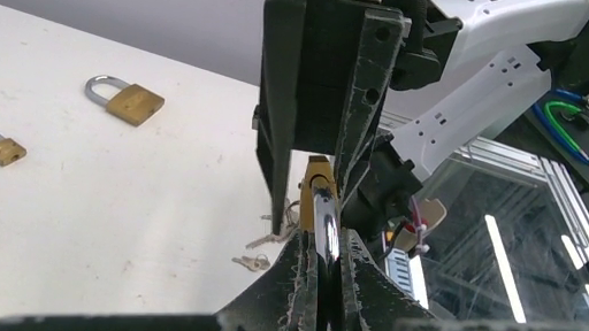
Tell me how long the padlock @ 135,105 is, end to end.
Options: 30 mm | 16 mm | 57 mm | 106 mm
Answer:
106 mm
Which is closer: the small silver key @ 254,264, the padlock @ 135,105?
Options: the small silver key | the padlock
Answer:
the small silver key
